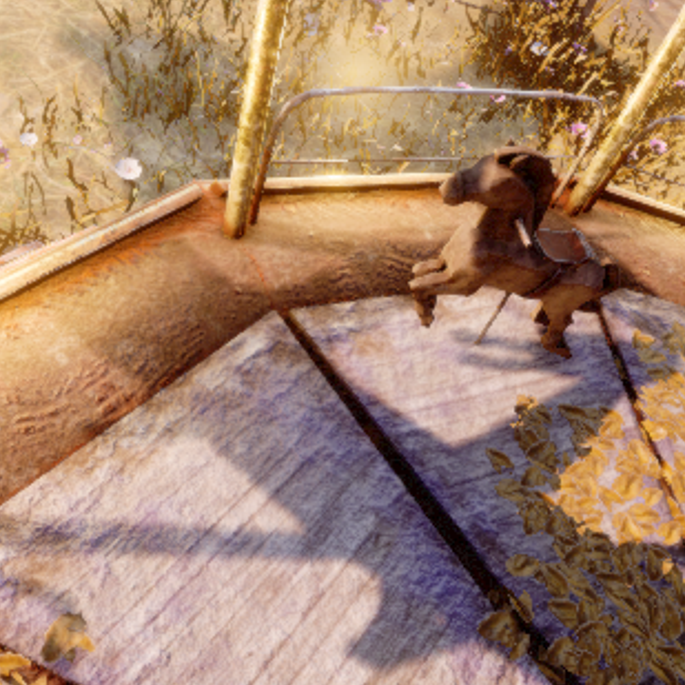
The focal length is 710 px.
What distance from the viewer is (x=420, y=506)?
102 inches

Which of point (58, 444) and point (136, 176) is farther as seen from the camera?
point (136, 176)

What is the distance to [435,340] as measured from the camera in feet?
10.4

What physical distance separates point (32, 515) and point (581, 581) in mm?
1940

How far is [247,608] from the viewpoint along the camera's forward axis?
224 centimetres

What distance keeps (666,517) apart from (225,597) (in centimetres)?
182

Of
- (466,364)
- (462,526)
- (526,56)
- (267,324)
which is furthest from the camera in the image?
(526,56)

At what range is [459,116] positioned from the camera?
7077 millimetres

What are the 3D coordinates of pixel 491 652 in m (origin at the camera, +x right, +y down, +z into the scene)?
(0.50, 1.05, 2.33)

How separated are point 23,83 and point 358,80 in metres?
3.00

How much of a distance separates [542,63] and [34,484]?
6903 millimetres

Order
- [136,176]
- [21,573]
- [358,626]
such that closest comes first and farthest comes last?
[21,573] < [358,626] < [136,176]

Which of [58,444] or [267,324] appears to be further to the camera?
[267,324]

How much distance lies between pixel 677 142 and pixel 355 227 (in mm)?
5771

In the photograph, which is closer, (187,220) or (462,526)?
(462,526)

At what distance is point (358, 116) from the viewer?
646 cm

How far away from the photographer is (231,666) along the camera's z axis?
2.12 meters

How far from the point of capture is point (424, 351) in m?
3.12

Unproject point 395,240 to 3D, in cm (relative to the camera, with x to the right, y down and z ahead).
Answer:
(26, -48, 341)

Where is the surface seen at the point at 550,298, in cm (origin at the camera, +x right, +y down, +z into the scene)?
(85, -17, 288)

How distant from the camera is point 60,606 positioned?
2107 mm

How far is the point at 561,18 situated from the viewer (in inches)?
320

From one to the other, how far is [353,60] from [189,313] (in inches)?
181
